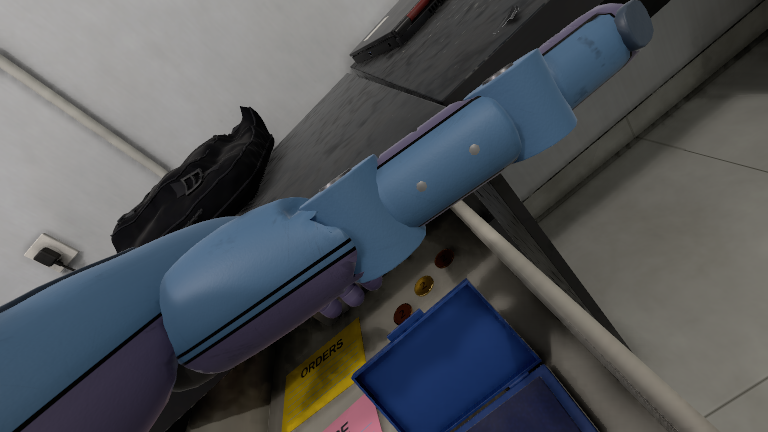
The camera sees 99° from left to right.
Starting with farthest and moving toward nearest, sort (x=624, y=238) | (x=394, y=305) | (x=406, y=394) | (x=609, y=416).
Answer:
(x=624, y=238)
(x=394, y=305)
(x=406, y=394)
(x=609, y=416)

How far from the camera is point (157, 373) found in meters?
0.064

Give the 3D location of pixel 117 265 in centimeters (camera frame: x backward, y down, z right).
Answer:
(-7.4, 1.1, -6.0)

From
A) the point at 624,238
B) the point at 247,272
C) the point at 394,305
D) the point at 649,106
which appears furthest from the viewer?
the point at 649,106

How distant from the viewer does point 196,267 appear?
69 mm

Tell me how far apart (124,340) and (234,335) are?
0.73 inches

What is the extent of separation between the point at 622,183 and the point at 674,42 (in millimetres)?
414

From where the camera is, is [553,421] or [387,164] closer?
[387,164]

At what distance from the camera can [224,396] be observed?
365 mm

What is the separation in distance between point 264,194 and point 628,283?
0.842 m

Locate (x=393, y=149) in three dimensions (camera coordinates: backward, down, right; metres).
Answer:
(-0.069, -0.014, 0.002)

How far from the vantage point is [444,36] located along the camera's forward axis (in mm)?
358

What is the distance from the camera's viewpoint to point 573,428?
0.181 metres

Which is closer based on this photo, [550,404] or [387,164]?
[387,164]

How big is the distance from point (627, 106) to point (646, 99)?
0.184 ft

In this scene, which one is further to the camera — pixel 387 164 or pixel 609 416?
pixel 609 416

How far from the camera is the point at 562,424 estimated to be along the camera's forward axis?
0.186 metres

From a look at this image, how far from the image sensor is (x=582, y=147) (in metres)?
1.017

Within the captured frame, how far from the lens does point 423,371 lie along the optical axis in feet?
0.762

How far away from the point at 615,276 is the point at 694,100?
2.046 ft

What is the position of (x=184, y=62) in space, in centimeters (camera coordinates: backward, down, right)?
(-71.2, -33.4, -43.4)

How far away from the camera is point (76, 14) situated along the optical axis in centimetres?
64.1

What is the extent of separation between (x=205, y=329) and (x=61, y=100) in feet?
3.031
